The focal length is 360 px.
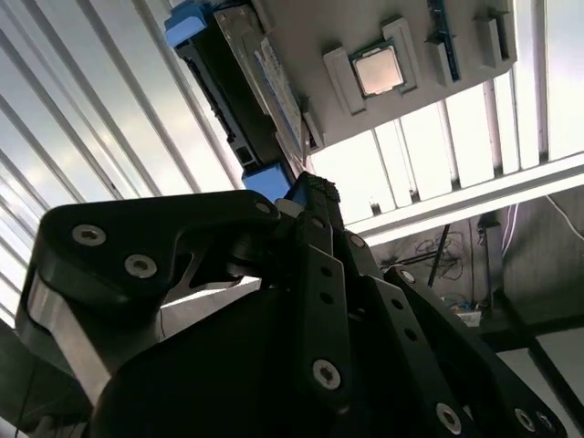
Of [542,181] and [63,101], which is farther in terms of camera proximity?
[542,181]

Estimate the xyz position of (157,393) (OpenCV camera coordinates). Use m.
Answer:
(-0.021, 0.028, 0.056)

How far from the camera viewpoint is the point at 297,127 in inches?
9.08

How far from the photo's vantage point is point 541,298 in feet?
4.959

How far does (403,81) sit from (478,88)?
71mm

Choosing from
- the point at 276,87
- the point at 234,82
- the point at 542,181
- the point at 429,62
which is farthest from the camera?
the point at 542,181

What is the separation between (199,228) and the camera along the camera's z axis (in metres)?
0.092

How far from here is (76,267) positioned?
0.218ft

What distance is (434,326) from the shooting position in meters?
0.104

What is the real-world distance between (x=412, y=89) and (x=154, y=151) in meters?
0.236

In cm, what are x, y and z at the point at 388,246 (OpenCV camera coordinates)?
(38.0, 11.4, 140.4)

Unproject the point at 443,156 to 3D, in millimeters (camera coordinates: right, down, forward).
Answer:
(142, -57, 336)

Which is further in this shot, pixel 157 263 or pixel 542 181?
pixel 542 181

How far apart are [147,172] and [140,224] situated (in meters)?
0.296

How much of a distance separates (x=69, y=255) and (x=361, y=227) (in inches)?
13.11

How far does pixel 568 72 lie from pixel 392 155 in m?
0.153

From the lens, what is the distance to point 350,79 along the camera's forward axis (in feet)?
0.934

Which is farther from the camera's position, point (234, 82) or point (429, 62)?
point (429, 62)

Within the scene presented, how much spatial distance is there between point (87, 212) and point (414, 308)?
92 millimetres

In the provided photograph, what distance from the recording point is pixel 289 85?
0.286 metres

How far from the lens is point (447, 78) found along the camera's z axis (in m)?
0.269

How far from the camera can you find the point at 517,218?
131.7 cm

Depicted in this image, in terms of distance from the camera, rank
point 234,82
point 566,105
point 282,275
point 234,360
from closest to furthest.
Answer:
point 234,360 < point 282,275 < point 234,82 < point 566,105
